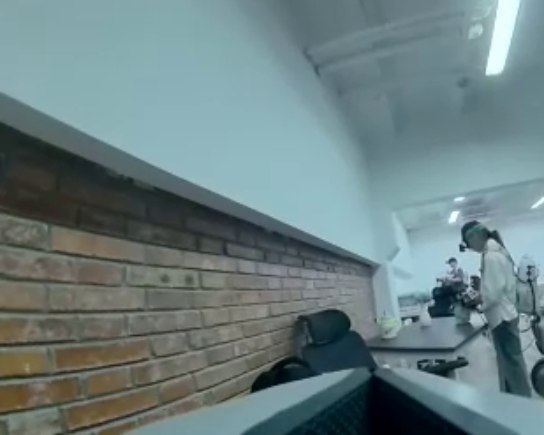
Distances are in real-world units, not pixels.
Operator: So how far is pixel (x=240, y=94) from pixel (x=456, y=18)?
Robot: 5.2 feet.
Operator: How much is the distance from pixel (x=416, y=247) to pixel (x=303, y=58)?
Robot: 12.7 feet.
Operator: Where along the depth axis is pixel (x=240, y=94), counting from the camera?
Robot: 3.2 feet.
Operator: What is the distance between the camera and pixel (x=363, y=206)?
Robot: 8.2 feet.
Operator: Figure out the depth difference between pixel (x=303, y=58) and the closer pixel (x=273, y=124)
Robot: 1.7 feet.
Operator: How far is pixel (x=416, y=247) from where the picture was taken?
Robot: 14.0 feet.
